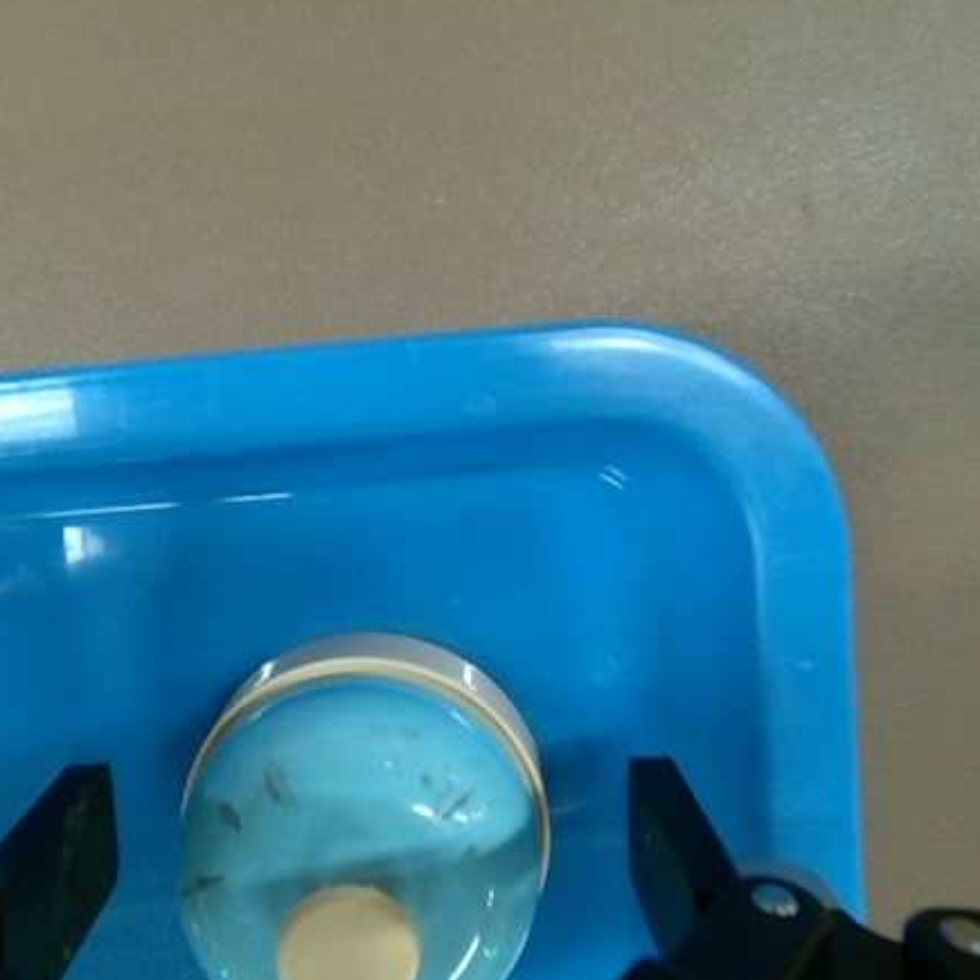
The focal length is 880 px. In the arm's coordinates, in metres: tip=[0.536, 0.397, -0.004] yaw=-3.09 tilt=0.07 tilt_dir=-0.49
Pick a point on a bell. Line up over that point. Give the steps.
Bell: at (363, 812)
Where the gripper would land: (371, 776)
Gap right in the picture ≈ 0.004 m
Gap up in the picture ≈ 0.012 m (as if seen from straight overhead; perspective puts the point's pixel below the landing spot)
Picture right, in the arm's axes = (cos(yaw), sin(yaw)) = (cos(-3.09), sin(-3.09)) = (-0.999, -0.052)
Picture up, in the arm's axes = (-sin(yaw), cos(yaw)) = (0.052, -0.999)
Move = gap right × picture right + gap up × picture up = 0.004 × (-0.999, -0.052) + 0.012 × (0.052, -0.999) = (-0.003, -0.012) m
Target = tip + move = (0.536, 0.397) + (-0.003, -0.012) = (0.533, 0.385) m
Length of the move = √((-0.003)² + (-0.012)²) = 0.012 m
Already lined up (within 0.02 m)? 0.012 < 0.02, so yes
